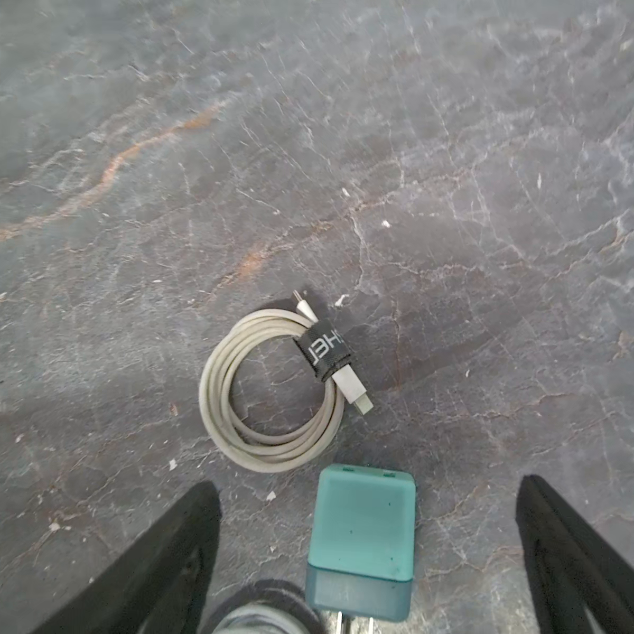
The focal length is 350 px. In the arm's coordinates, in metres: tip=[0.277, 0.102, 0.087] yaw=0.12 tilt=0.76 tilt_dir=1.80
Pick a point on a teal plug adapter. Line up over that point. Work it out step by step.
Teal plug adapter: pixel (362, 540)
Where the gripper would land: (379, 479)
Error right in the picture ~ -0.007 m
Error up in the picture ~ -0.021 m
Picture right, in the arm's axes = (cos(yaw), sin(yaw)) = (cos(0.12), sin(0.12)) = (0.993, 0.120)
Picture up, in the arm's axes = (-sin(yaw), cos(yaw)) = (-0.120, 0.993)
Move = error right * picture right + error up * picture up = -0.007 * (0.993, 0.120) + (-0.021) * (-0.120, 0.993) = (-0.004, -0.022) m
Target = tip + move = (0.277, 0.102) + (-0.004, -0.022) = (0.273, 0.080) m
Distance to move = sqrt((-0.004)**2 + (-0.022)**2) = 0.022 m
Already lined up (within 0.02 m)? 0.022 >= 0.02, so no
